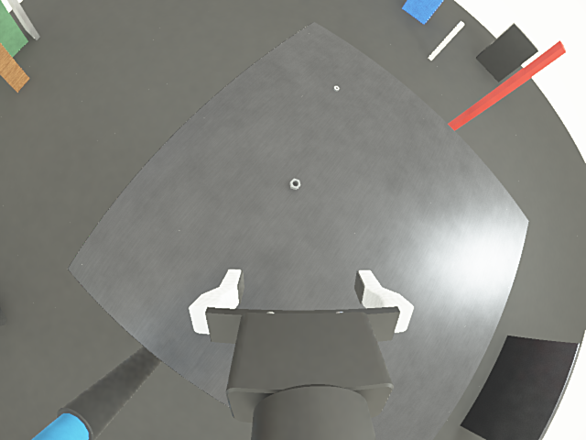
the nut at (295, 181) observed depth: 46cm.
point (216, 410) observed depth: 115cm.
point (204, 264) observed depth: 41cm.
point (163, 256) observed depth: 40cm.
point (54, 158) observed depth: 120cm.
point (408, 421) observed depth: 42cm.
